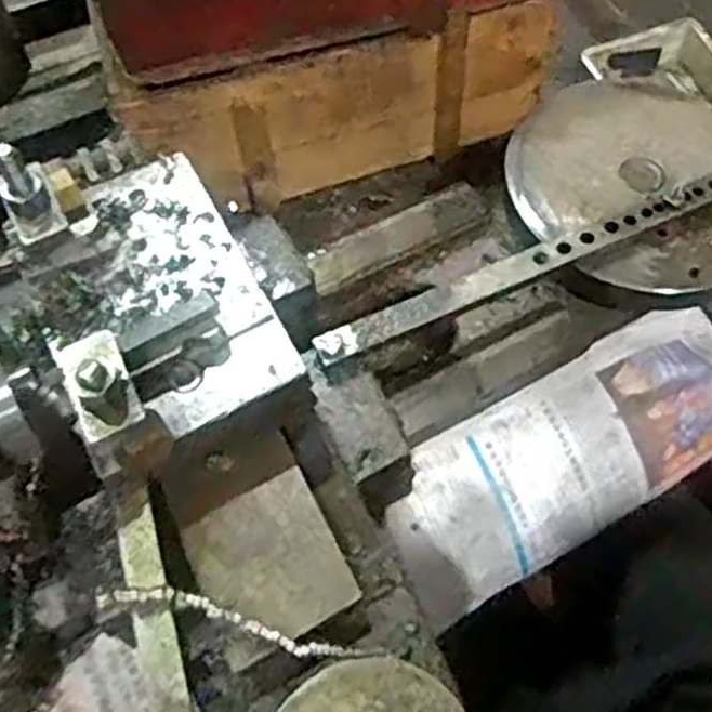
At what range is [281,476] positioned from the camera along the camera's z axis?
18.75 inches

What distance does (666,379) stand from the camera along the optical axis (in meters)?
0.626

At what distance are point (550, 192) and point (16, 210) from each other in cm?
33.5

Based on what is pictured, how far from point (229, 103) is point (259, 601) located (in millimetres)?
364

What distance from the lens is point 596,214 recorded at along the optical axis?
22.15 inches

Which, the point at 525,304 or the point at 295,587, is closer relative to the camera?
the point at 295,587

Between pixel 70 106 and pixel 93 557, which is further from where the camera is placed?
pixel 70 106

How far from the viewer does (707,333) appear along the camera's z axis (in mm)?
659

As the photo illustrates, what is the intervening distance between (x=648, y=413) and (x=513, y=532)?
0.426ft

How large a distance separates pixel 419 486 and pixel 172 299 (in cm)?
21.7

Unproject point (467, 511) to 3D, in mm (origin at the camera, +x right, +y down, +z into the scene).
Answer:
(77, 102, 602)

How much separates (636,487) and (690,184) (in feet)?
0.717

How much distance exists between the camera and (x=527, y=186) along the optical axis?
586 mm

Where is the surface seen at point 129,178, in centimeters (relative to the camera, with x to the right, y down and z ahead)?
(-13.9, -11.0, 53.1)

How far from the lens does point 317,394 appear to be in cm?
51.9

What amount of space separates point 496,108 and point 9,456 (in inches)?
19.99

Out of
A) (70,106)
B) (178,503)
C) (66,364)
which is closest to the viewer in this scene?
(66,364)

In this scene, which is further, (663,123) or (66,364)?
(663,123)

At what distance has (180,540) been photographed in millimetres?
467

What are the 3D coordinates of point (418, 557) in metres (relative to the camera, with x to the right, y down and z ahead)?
(0.042, 0.129, 0.596)

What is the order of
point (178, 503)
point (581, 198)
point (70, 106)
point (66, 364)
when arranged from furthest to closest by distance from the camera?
point (70, 106) → point (581, 198) → point (178, 503) → point (66, 364)

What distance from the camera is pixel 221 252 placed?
0.504 metres

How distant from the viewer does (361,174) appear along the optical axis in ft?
2.497
